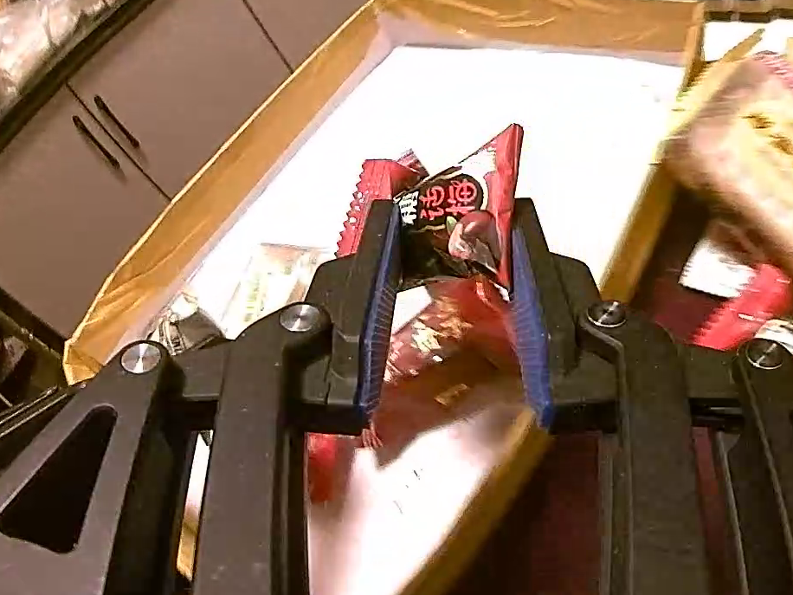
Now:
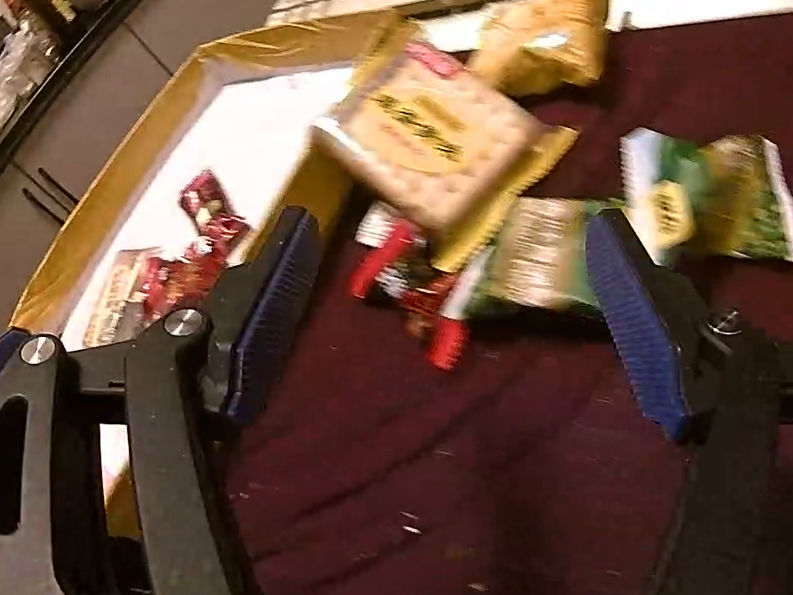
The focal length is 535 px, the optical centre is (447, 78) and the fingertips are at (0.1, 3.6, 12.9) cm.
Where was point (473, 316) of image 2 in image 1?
out of view
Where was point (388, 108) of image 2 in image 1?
[761, 130]
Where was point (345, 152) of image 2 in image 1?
[720, 178]
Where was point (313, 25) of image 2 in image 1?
out of view
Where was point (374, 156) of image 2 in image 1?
[755, 187]
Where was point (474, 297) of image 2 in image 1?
out of view
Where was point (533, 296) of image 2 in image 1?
out of view
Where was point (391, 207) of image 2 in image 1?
[758, 249]
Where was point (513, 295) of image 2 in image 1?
out of view
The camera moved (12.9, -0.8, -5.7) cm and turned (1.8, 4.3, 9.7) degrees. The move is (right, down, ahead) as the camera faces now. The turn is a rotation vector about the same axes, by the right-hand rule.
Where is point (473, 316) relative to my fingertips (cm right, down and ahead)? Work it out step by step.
In image 1: out of view, so can't triangulate
Depth by eye ≈ 16.8 cm
Right of the camera ≈ 0.9 cm
Down from the camera ≈ 8.0 cm
From the fingertips = (right, down, depth) - fingertips = (0.9, 8.0, 16.8) - (0.1, 3.6, 12.9) = (0.8, 4.4, 3.9) cm
Is that point where the fingertips would close? no
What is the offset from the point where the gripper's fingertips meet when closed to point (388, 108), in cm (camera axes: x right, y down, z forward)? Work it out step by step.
In image 1: (761, 130)
Lens distortion: too large to triangulate
Depth by eye ≈ 23.4 cm
Right of the camera = (x - centre x) × depth / focal length = (388 - 447) × 23.4 / 535 = -2.6 cm
Down from the camera = (y - centre y) × depth / focal length = (108 - 78) × 23.4 / 535 = 1.3 cm
From the fingertips = (right, down, depth) - fingertips = (-2.6, 1.3, 23.4) - (0.1, 3.6, 12.9) = (-2.7, -2.3, 10.5) cm
Is that point where the fingertips would close? no
